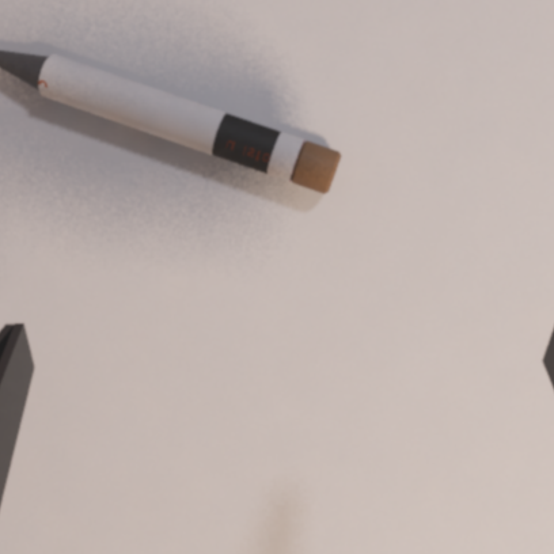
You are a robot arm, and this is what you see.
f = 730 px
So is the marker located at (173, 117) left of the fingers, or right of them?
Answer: Easy: left.
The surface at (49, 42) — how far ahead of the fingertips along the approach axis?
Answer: About 5.1 in.
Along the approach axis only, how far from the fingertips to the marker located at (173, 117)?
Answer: Something like 3.9 in.
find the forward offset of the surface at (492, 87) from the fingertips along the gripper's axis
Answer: 4.2 in.
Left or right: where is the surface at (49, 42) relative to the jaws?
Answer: Looks like left.
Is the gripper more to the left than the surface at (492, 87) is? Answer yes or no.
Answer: Yes
